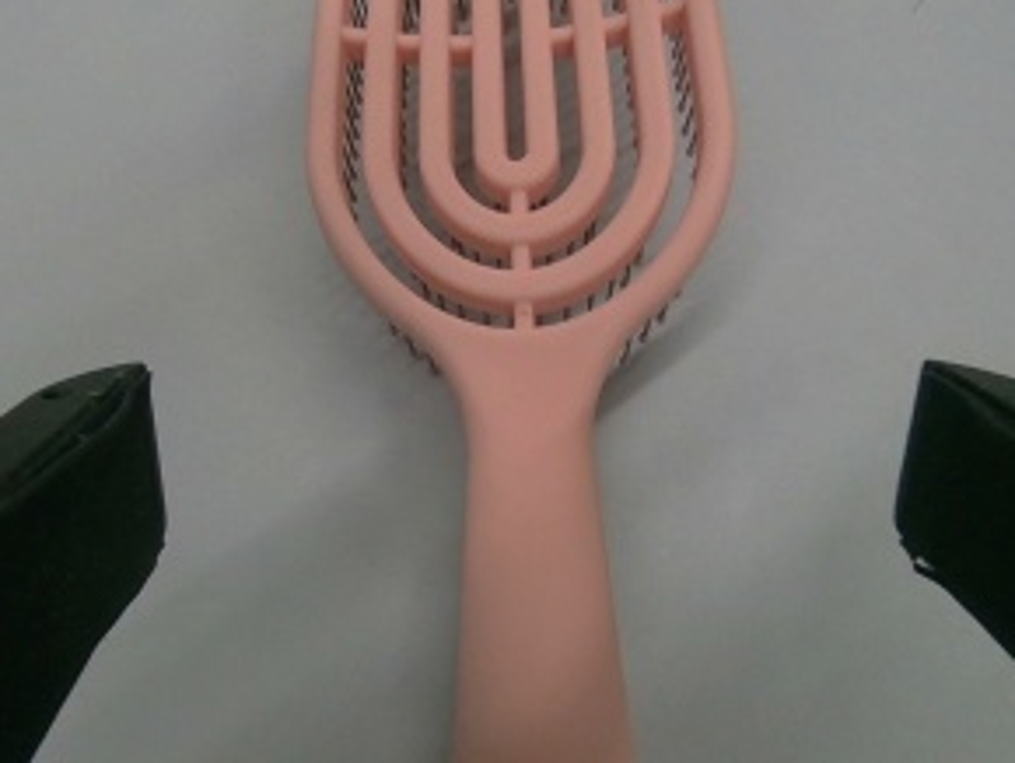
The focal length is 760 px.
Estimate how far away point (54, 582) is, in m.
0.070
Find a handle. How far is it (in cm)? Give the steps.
Pixel: (544, 701)
Opposite edges: (463, 565), (607, 565)
Size in pixels = 607 − 463 = 144 px
Real size ≈ 2.1 cm
Depth = focal length × real size ÷ size in pixels = 760 × 2.1 ÷ 144 = 11.1 cm
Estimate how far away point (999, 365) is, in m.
0.151
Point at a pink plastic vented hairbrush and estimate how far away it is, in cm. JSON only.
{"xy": [523, 57], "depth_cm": 13.9}
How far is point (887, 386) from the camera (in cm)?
14.9
